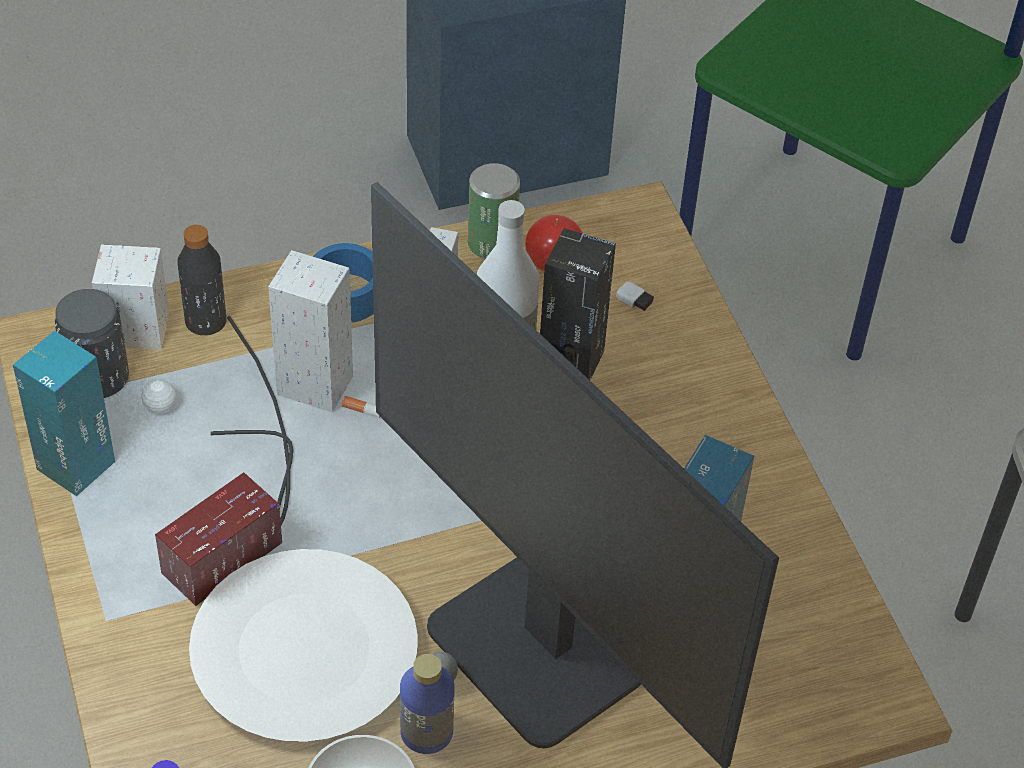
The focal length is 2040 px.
**Question:** Measure the straight-line distance from point x=731, y=238 to the box located at x=311, y=330. I need it in feet. Tell me briefly.
**Answer:** Straight line: 5.2 feet.

**Question:** Measure the straight-line distance from the jar located at x=96, y=334 to point x=938, y=96. I need it in feet. Tell me briefly.
**Answer:** Straight line: 5.4 feet.

**Question:** Measure the straight-line distance from point x=20, y=489 to the ball located at x=159, y=396. I need it in feet. Tell me briefly.
**Answer:** Straight line: 3.3 feet.

**Question:** Measure the straight-line distance from point x=939, y=723 to point x=490, y=221. I need it in feet. Tell me briefly.
**Answer:** Straight line: 2.8 feet.

**Question:** Measure the straight-line distance from point x=722, y=713 to point x=56, y=287. I need it in feet. Tell me briefly.
**Answer:** Straight line: 6.7 feet.

**Question:** Determine the additional camera distance of the jar located at x=96, y=334 over point x=722, y=713. I need it in feet. Tell me briefly.
**Answer:** 1.4 feet, approximately.

**Question:** From the camera, how far is the ball located at x=159, y=396? I need it in feet. Answer in a sentence.
**Answer:** I'd say 8.2 feet.

